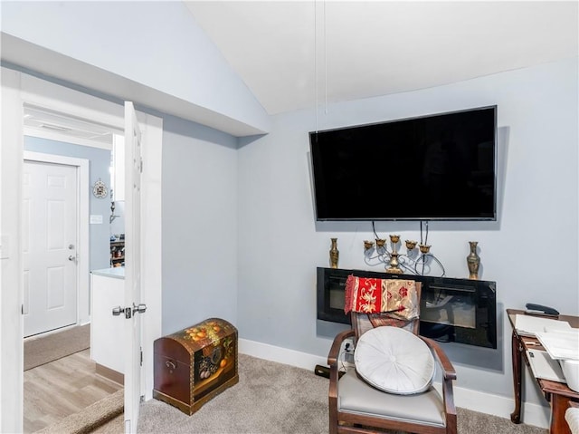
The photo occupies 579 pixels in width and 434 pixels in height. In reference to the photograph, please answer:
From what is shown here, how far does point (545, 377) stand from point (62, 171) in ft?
16.0

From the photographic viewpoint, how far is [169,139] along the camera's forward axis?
8.53 feet

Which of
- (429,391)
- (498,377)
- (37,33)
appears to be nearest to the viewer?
(37,33)

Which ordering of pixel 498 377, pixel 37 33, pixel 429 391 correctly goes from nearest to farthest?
pixel 37 33 → pixel 429 391 → pixel 498 377

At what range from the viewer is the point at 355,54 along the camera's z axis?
2.28m

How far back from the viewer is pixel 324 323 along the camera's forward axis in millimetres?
2869

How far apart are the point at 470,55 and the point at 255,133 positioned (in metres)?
1.85

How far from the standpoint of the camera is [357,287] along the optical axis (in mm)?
2299

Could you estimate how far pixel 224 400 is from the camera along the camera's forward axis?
2.43 meters

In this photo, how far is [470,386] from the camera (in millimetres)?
2324

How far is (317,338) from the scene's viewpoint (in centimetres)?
290

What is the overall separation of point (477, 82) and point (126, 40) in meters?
2.29

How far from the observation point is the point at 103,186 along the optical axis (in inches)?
172

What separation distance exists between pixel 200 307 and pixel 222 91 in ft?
6.08

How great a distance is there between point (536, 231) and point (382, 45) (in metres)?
1.61

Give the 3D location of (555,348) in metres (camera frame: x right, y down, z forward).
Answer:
(1.10, 0.54, 1.33)

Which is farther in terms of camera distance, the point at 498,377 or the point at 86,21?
the point at 498,377

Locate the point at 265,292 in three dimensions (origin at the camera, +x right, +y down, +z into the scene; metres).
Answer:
(-0.24, 0.74, 3.17)

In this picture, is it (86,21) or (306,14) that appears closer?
(86,21)

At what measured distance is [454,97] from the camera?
2354 mm

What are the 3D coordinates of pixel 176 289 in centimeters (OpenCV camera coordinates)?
(-94, 60, 267)

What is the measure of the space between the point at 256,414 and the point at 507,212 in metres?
2.23

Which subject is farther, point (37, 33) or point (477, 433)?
point (477, 433)
